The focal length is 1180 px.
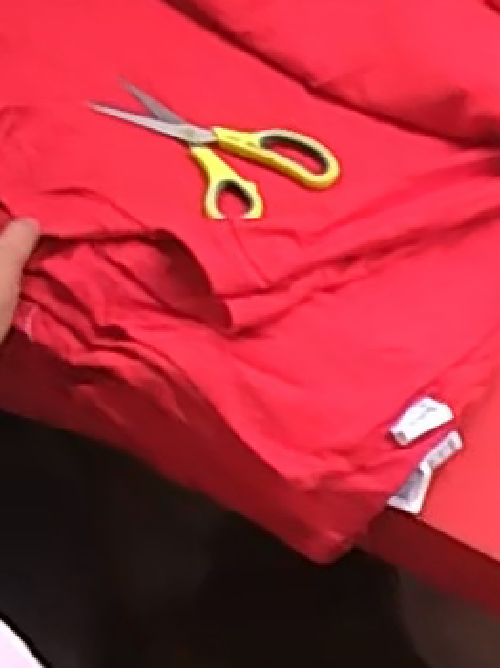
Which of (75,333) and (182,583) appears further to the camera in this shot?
(182,583)

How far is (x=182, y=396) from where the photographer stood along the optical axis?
711 mm

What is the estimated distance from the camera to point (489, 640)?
1150 millimetres

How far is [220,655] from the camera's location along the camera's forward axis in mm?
1578

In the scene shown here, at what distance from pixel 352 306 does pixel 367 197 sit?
0.076 m

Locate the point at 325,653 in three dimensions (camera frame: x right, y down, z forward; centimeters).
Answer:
(9.5, 41.0, 153.7)

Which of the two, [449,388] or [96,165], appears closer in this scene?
[449,388]

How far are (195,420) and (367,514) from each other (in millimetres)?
115

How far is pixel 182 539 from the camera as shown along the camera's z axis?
1.623 meters

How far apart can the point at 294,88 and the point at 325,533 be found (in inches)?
12.99

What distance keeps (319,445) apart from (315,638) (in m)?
0.909

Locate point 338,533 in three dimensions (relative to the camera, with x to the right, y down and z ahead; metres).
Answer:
(0.052, 0.118, 0.707)

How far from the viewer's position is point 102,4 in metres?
0.891

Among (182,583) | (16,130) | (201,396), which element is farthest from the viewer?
(182,583)

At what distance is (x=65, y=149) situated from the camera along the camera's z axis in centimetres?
81.8

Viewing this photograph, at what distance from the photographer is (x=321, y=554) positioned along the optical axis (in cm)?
73.9

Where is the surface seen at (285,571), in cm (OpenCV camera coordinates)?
(4.5, 31.1, 156.3)

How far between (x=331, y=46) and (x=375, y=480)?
0.341 meters

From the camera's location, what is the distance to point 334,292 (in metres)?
0.742

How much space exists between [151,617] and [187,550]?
10.3cm

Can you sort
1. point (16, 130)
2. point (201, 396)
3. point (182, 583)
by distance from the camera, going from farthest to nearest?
point (182, 583)
point (16, 130)
point (201, 396)

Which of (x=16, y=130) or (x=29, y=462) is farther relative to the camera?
(x=29, y=462)

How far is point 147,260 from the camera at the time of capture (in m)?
0.761
